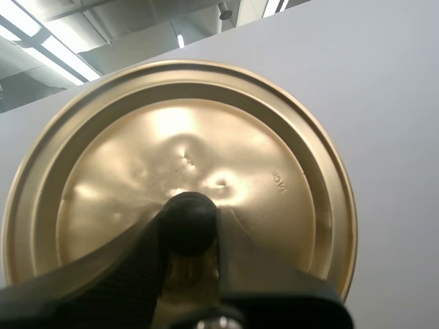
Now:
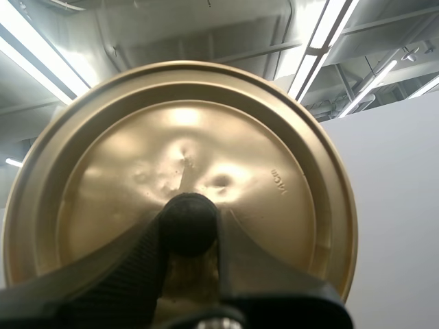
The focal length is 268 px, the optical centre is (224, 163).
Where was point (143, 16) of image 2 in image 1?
out of view
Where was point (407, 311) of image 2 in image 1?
[407, 217]
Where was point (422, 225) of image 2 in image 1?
[427, 123]
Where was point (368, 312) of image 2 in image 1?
[366, 224]
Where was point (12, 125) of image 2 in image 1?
out of view
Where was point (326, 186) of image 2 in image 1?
moved
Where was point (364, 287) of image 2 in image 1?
[362, 198]
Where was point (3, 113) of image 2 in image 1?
out of view
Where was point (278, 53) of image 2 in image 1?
out of view
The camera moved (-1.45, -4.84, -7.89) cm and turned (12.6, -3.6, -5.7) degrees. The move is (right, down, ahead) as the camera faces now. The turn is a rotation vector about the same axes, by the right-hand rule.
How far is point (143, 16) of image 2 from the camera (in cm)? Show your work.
Same point in image 1: out of view, so can't triangulate
Estimated depth ≈ 191.8 cm
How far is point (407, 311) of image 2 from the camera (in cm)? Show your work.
Same point in image 1: (407, 217)
Lens distortion: small
Without the rotation = (407, 217) rotated by (-12.6, 3.6, 5.7) degrees = (439, 309)
Disparity in x = 439 - 407 = 32 px
Pixels from centre = 439 - 224 = 215 px
Depth = (focal length * move right - pixels from centre * move ahead) / disparity = (268 * (-1.45) - 215 * (-7.89)) / 32 = (-388.6 - (-1696.35)) / 32 = 1307.75 / 32 = 40.9 cm
